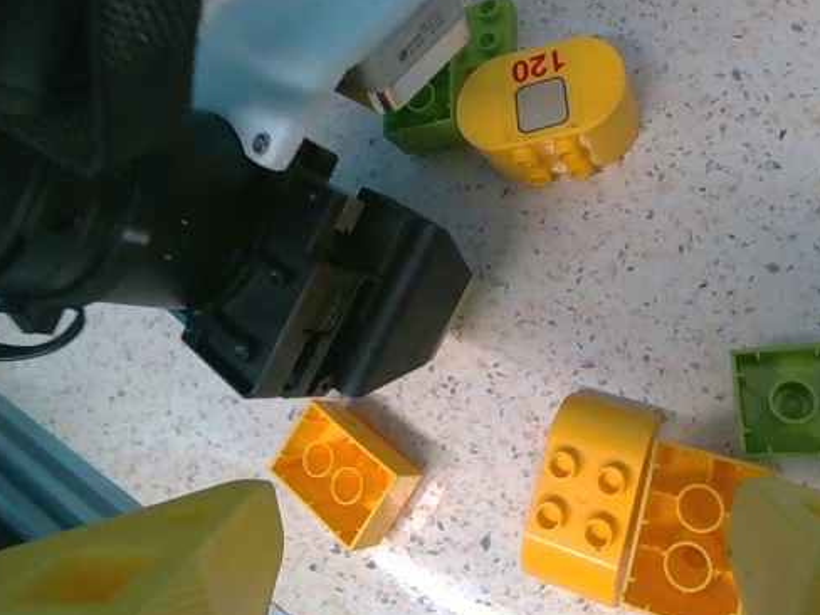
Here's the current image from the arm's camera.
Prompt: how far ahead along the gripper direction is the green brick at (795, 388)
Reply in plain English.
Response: The along-axis distance from the fingertips to the green brick at (795, 388) works out to 8.6 cm.

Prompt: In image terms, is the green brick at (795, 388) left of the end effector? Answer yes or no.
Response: no

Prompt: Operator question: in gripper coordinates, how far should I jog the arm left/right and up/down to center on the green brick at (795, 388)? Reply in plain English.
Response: The in-plane displacement from the gripper axis to the green brick at (795, 388) amounts to 8.6 cm right and 4.2 cm down.

